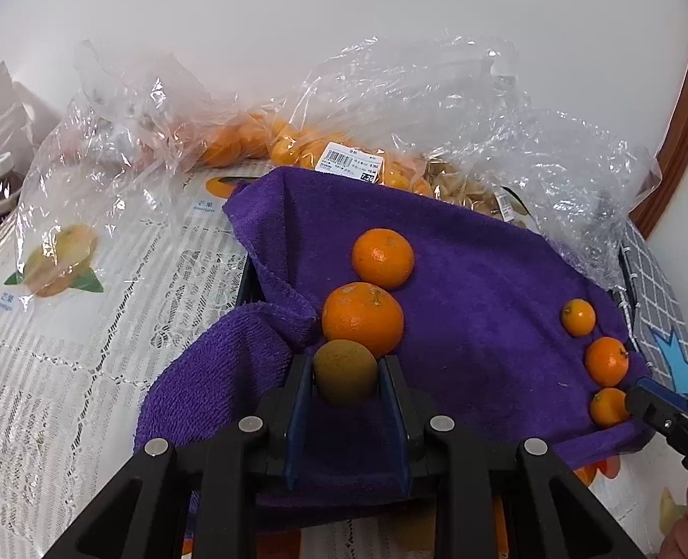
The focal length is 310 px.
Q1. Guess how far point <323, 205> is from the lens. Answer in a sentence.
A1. Seen from the camera, point <323, 205> lies at a depth of 22.5 cm.

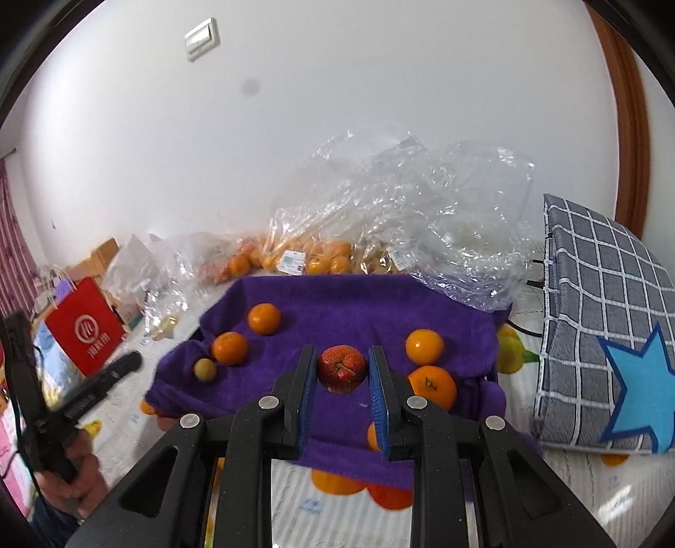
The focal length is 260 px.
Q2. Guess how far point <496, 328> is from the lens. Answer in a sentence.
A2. Seen from the camera, point <496, 328> lies at a depth of 23.8 cm.

